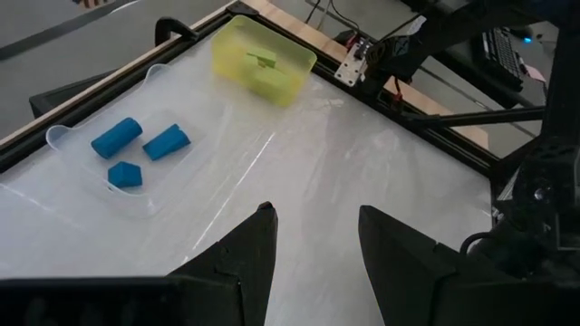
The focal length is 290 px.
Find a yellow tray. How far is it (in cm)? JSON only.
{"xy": [256, 57], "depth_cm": 59.1}
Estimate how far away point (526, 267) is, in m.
0.316
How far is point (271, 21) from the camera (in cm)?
70.8
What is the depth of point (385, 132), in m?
0.640
